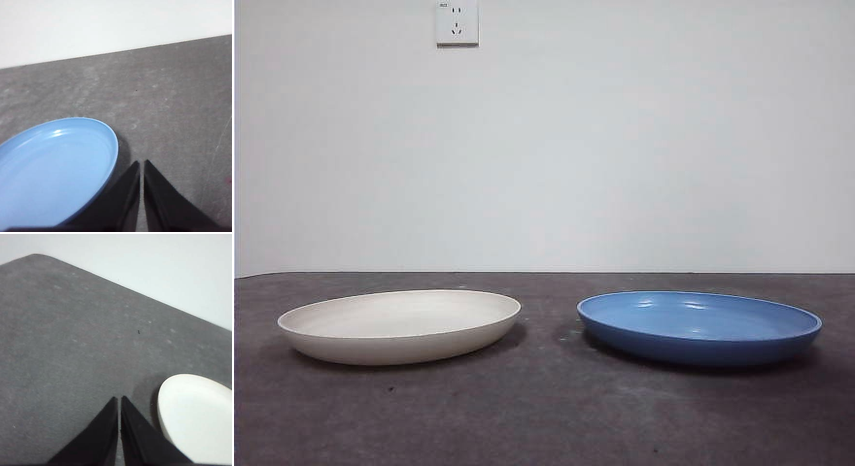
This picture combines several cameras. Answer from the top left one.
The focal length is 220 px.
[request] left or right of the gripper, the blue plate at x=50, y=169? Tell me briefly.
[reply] Confirmed: left.
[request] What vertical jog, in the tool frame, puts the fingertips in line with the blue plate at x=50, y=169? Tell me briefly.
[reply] You need 4.2 in down.
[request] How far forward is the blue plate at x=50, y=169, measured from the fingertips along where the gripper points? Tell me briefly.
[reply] Something like 5.9 in.
